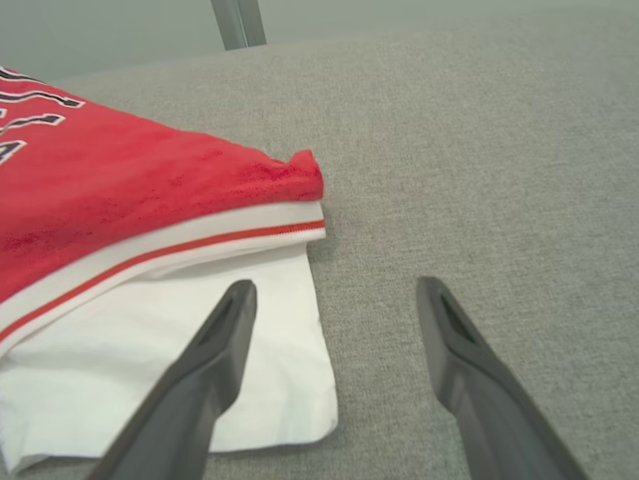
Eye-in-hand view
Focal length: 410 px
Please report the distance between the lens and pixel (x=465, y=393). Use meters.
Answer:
0.076
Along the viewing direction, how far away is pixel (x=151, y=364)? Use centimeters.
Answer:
14.9
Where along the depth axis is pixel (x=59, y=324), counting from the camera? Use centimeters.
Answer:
16.6
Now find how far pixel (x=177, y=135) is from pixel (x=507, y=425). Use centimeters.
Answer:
19.7
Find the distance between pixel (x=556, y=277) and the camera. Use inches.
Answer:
6.6
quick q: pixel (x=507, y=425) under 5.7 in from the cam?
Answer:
yes
